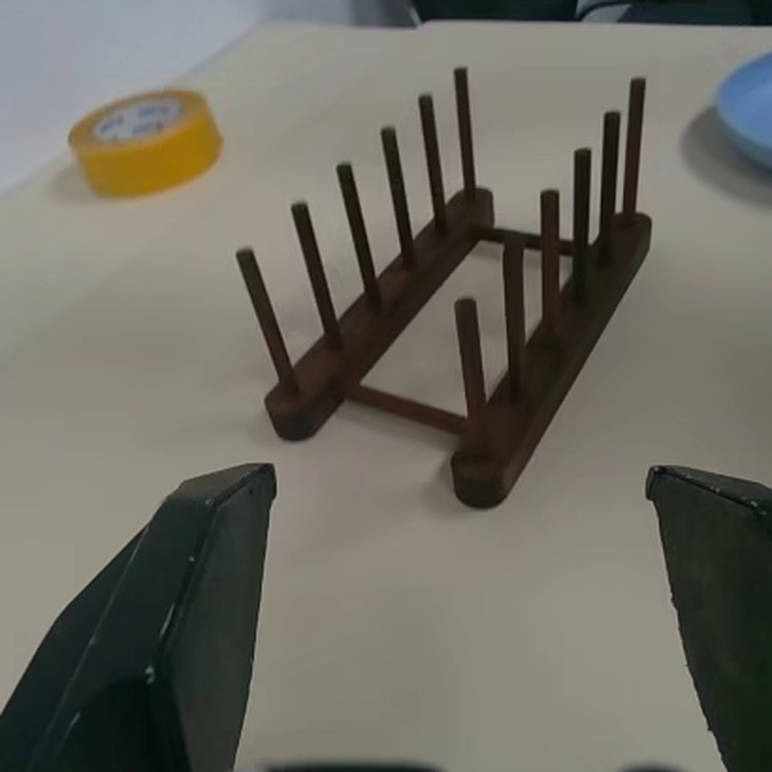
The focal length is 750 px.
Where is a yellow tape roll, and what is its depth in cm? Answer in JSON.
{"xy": [151, 140], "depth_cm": 52.3}
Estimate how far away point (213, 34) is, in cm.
73.1
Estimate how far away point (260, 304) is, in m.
0.30
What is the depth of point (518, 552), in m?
0.28
